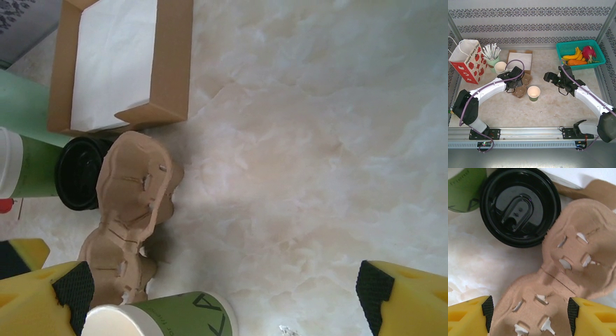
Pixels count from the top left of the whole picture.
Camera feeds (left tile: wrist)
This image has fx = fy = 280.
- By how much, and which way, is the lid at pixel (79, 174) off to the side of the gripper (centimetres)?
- 18 centimetres left
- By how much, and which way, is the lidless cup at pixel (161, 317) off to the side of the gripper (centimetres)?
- 4 centimetres left
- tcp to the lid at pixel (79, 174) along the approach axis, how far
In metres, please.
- 0.25 metres
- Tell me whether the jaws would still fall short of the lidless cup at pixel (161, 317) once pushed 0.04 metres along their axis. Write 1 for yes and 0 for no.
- 1
